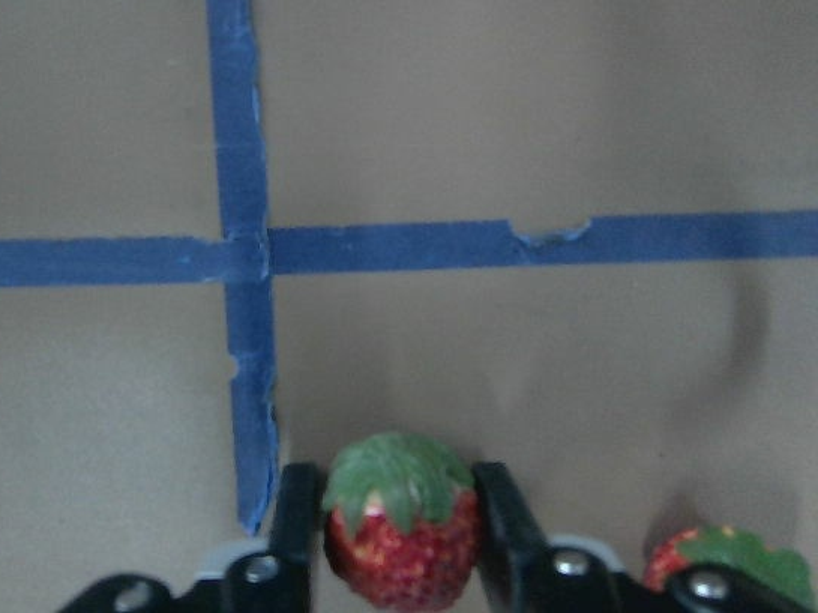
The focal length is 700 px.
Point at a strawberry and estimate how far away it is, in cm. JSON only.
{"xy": [402, 529], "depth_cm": 12.8}
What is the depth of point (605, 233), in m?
0.142
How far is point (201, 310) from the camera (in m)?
0.144
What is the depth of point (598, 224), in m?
0.142
